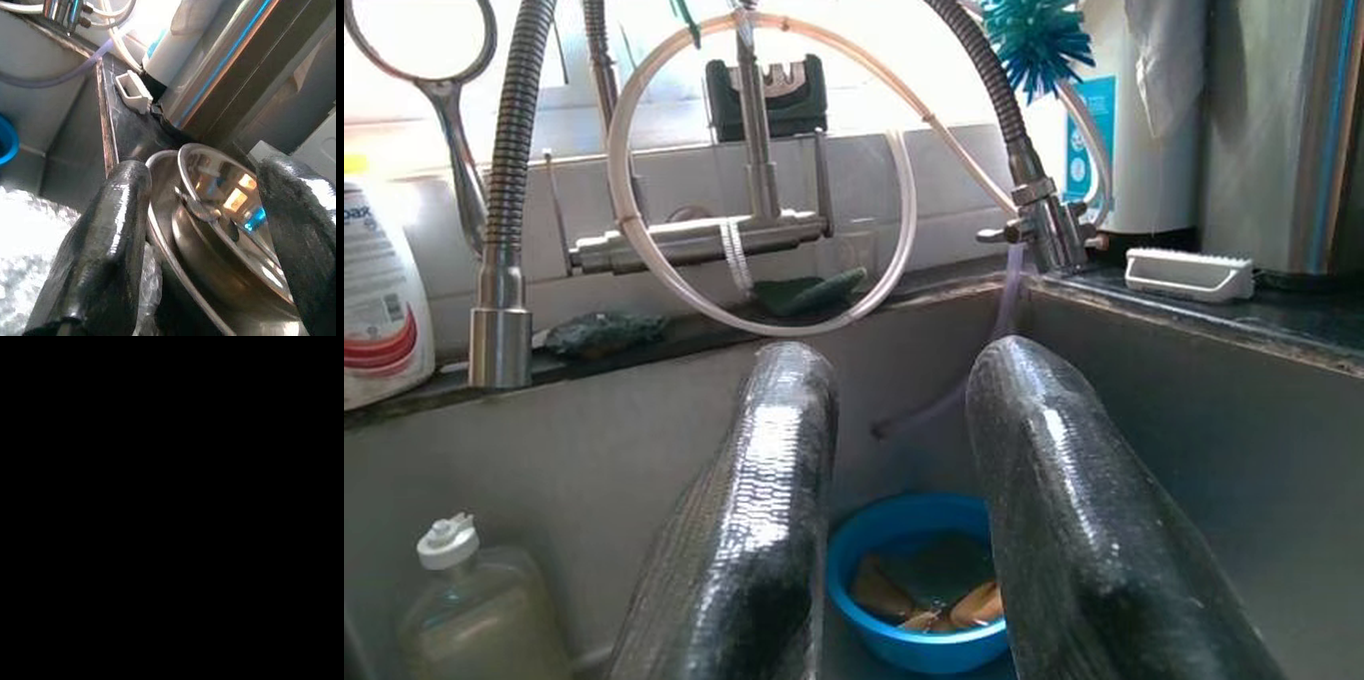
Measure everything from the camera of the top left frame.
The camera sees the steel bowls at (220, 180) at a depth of 23.2 centimeters.
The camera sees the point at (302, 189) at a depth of 7.2 centimeters.
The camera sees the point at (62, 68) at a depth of 46.0 centimeters.
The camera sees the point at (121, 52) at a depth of 44.6 centimeters.
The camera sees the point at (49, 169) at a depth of 44.3 centimeters.
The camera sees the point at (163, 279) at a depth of 12.6 centimeters.
